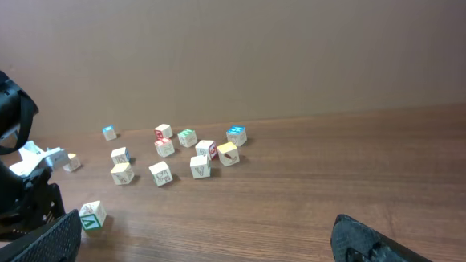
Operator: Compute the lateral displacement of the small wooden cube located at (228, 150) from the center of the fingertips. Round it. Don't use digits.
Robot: right four centimetres
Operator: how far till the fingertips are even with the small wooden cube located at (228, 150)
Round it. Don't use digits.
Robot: thirty-four centimetres
